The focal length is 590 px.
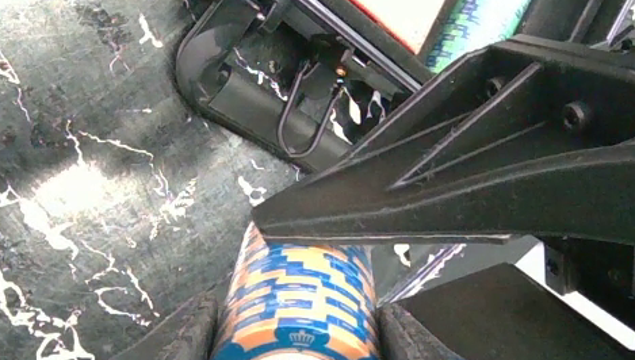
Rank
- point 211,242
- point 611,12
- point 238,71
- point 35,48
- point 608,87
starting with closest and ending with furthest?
point 608,87
point 35,48
point 238,71
point 211,242
point 611,12

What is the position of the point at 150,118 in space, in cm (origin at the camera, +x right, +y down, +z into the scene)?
(-8.2, -3.0, 29.1)

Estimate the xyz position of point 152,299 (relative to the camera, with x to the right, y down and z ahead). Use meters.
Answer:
(-0.089, 0.065, 0.309)

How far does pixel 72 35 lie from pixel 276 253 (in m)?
0.178

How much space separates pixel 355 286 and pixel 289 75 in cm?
20.6

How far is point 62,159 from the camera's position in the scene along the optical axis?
27.2cm

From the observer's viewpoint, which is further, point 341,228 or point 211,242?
point 211,242

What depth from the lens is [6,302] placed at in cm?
27.0

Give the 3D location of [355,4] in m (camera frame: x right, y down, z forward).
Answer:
(0.019, -0.088, 0.307)

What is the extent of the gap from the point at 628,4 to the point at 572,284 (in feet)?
0.914

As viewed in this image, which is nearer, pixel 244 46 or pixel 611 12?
pixel 244 46

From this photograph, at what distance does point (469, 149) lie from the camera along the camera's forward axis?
145 millimetres

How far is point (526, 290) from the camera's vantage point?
0.573 ft

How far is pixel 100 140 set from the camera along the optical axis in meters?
0.280

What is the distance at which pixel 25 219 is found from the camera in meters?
0.268

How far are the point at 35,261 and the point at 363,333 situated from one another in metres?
0.210

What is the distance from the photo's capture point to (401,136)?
16.3cm

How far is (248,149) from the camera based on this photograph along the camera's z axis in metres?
0.322

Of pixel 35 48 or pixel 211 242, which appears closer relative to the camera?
pixel 35 48

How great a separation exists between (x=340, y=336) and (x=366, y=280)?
0.102 ft

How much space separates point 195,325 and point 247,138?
0.207 meters

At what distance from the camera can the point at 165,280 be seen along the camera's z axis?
1.020 ft

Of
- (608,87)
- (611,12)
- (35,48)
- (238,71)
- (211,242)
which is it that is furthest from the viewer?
(611,12)
